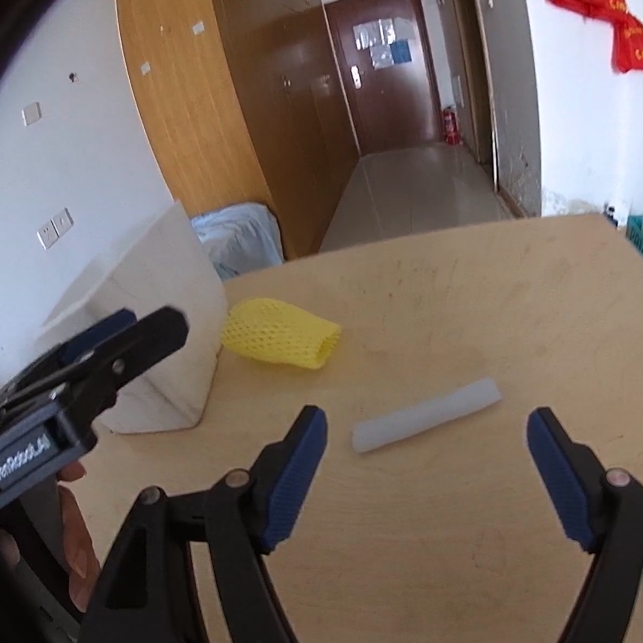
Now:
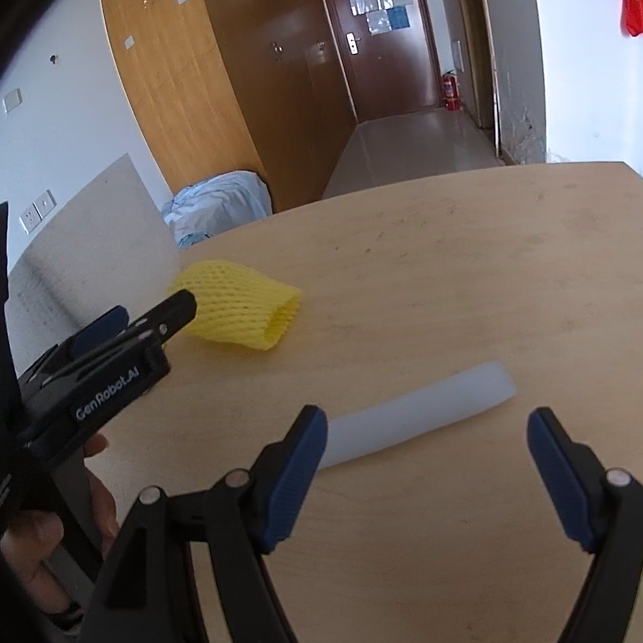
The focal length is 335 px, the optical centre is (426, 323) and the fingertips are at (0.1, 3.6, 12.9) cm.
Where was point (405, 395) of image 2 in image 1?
[424, 402]
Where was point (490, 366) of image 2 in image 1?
[485, 380]
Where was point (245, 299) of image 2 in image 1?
[293, 331]
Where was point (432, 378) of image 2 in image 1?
[443, 390]
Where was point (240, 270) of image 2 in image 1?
[288, 308]
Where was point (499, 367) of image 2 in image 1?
[492, 381]
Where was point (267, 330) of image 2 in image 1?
[317, 355]
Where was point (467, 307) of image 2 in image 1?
[470, 339]
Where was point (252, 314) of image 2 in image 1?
[302, 342]
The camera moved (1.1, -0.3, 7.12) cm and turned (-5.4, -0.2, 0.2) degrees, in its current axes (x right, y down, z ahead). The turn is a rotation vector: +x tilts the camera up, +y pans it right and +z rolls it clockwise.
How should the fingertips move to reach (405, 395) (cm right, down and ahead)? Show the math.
Same point in image 1: (424, 402)
Lens distortion: small
With the camera's turn undone = (424, 402) rotated by (5.4, 0.2, -0.2) degrees = (425, 369)
Shift in y = 369 - 395 = -26 px
Pixels from centre = 369 - 323 = 46 px
Depth = (focal length × move down - pixels from centre × move ahead) / shift = (335 × (-0.3) - 46 × 7.12) / (-26) = (-100.5 - 327.52) / (-26) = -428.02 / (-26) = 16.5 cm
Right of the camera = (x - centre x) × depth / focal length = (405 - 426) × 16.5 / 335 = -1.0 cm
Down from the camera = (y - centre y) × depth / focal length = (395 - 323) × 16.5 / 335 = 3.5 cm
From the fingertips = (right, down, depth) - fingertips = (-1.0, 3.5, 16.5) - (0.1, 3.6, 12.9) = (-1.1, -0.1, 3.6) cm
Between the fingers? no
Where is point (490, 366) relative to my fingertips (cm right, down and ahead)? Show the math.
Same point in image 1: (485, 380)
Lens distortion: small
With the camera's turn undone = (485, 380) rotated by (5.4, 0.2, -0.2) degrees = (486, 348)
Shift in y = 348 - 366 = -18 px
Pixels from centre = 348 - 323 = 25 px
Depth = (focal length × move down - pixels from centre × move ahead) / shift = (335 × (-0.3) - 25 × 7.12) / (-18) = (-100.5 - 178) / (-18) = -278.5 / (-18) = 15.5 cm
Right of the camera = (x - centre x) × depth / focal length = (490 - 426) × 15.5 / 335 = 3.0 cm
Down from the camera = (y - centre y) × depth / focal length = (366 - 323) × 15.5 / 335 = 2.0 cm
From the fingertips = (right, down, depth) - fingertips = (3.0, 2.0, 15.5) - (0.1, 3.6, 12.9) = (2.9, -1.6, 2.6) cm
Between the fingers? no
